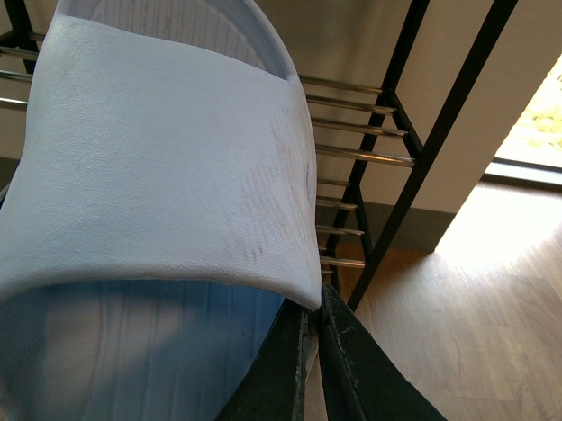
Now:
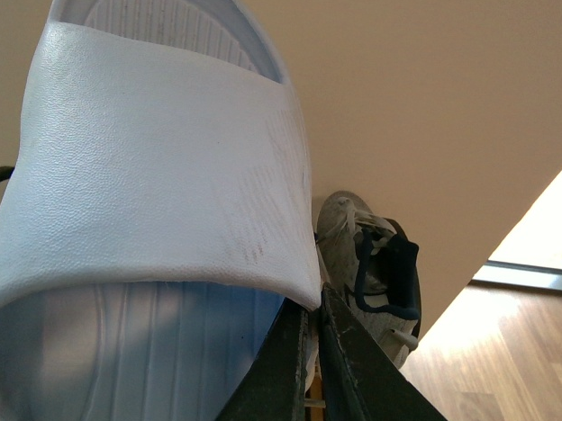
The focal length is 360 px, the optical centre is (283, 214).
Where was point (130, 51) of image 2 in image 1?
moved
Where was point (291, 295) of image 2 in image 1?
on the gripper
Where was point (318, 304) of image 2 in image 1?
on the gripper
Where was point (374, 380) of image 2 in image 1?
on the gripper
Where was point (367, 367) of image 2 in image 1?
on the gripper
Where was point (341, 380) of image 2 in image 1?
on the gripper
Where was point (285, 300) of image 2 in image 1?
on the gripper
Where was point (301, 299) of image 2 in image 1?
on the gripper
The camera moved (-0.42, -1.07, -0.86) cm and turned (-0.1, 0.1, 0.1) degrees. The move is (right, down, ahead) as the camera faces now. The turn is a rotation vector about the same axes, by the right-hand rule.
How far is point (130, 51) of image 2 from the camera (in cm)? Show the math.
Same point in image 1: it moved, so can't triangulate
Depth ~ 9.4 cm
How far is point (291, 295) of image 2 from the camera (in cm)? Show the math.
Same point in image 1: it moves with the camera, so can't triangulate
Depth ~ 8.4 cm
